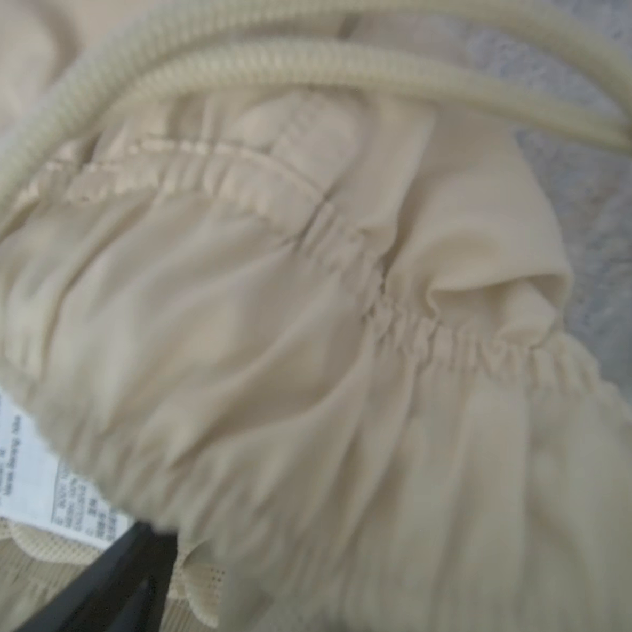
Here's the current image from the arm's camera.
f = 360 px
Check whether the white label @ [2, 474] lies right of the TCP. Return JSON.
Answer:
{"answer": false}
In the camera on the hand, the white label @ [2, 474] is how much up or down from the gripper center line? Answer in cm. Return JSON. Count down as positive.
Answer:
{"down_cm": -1.5}
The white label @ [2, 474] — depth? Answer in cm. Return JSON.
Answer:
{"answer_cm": 8.9}
